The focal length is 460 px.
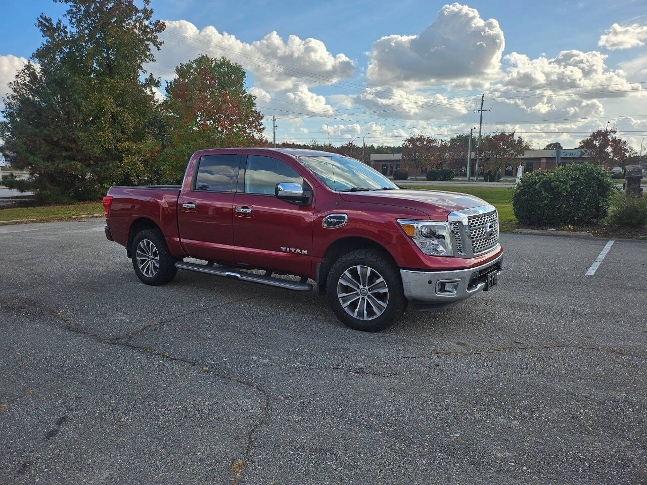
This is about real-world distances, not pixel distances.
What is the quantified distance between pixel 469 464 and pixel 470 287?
7.13 feet

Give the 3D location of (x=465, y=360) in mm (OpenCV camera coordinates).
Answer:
(1244, 1040, 3998)

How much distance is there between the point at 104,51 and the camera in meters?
25.3

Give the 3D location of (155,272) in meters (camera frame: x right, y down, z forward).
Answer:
(-2.42, 0.43, 6.57)

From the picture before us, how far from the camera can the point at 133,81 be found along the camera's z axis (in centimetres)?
2609

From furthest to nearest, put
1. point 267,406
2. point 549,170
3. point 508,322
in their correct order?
1. point 549,170
2. point 508,322
3. point 267,406

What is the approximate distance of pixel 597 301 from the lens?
588 centimetres

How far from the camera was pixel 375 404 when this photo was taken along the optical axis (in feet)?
10.6

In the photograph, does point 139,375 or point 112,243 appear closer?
point 139,375

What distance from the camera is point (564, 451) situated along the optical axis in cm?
269

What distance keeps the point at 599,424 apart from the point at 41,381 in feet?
13.4

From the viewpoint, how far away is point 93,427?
2.95m

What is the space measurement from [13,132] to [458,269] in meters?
24.9

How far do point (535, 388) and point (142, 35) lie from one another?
2914 cm

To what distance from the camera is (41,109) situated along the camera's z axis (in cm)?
2238

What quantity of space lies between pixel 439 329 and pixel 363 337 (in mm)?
862

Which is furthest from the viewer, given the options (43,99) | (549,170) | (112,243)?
(43,99)

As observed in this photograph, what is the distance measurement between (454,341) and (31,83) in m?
25.6

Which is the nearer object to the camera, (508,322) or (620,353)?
(620,353)

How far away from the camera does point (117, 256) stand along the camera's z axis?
906 centimetres

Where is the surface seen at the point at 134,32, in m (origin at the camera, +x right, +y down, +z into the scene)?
(-10.61, -11.81, 25.61)

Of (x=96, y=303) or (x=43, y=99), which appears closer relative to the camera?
(x=96, y=303)

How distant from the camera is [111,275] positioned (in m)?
7.38
